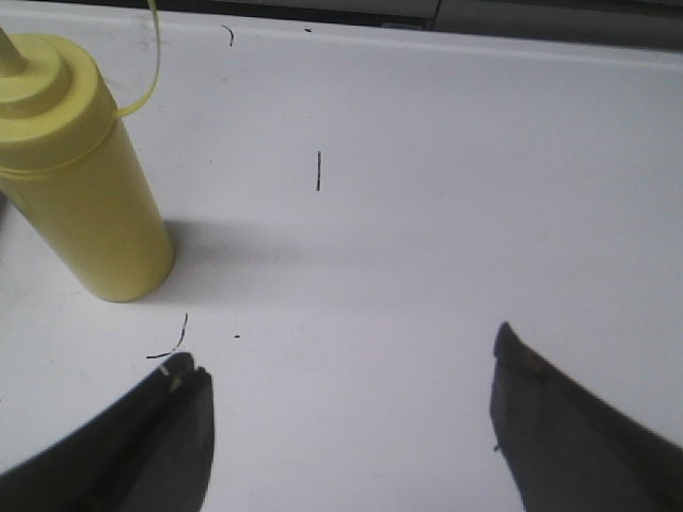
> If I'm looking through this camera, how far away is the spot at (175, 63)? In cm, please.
44.8cm
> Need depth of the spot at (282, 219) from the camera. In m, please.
0.385m
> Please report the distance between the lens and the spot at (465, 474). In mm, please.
311mm
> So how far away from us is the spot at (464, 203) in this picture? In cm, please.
40.6cm
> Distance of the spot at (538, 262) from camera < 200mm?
No
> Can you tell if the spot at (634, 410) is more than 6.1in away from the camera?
Yes
